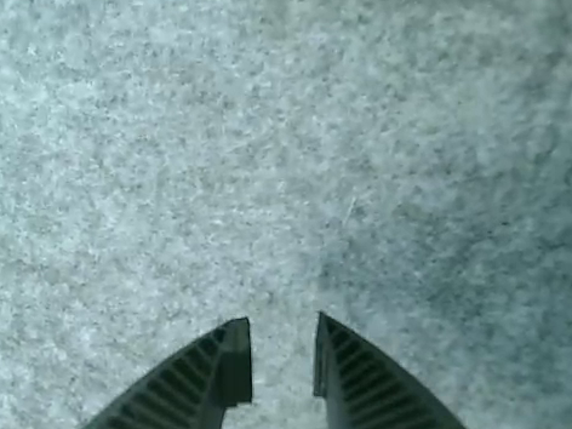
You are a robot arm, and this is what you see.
depth excess of the point at [83, 176] over the point at [503, 352] = 0.03m.
the point at [103, 44] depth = 0.15m.
point-to-point distance the point at [72, 4]–the point at [83, 176] = 0.05m.
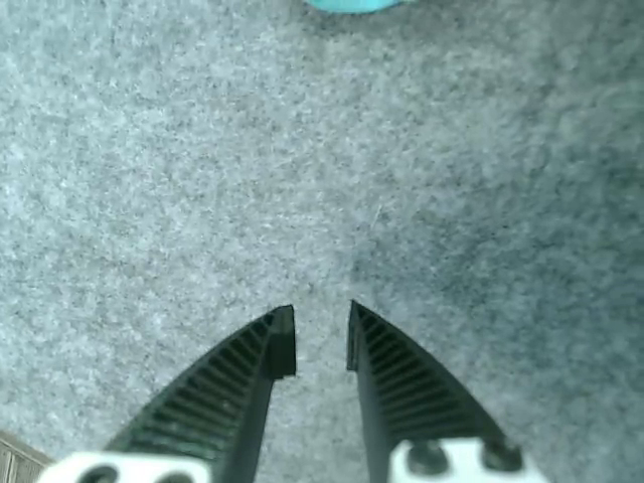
the point at [287, 317] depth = 0.12m.
point-to-point distance the point at [287, 317]–the point at [534, 333] = 0.07m.
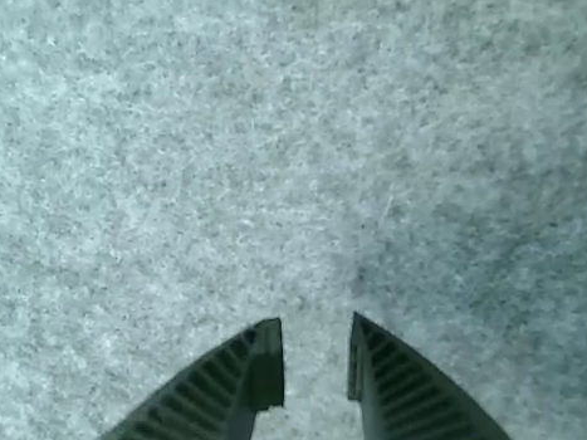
the point at [143, 436] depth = 0.09m.
point-to-point distance the point at [143, 436]–the point at [371, 333] = 0.05m.
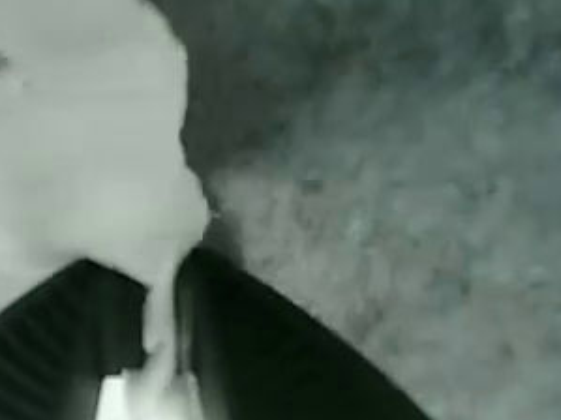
the point at [261, 280] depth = 0.14m.
point-to-point distance the point at [558, 285]–the point at [381, 229] = 0.03m.
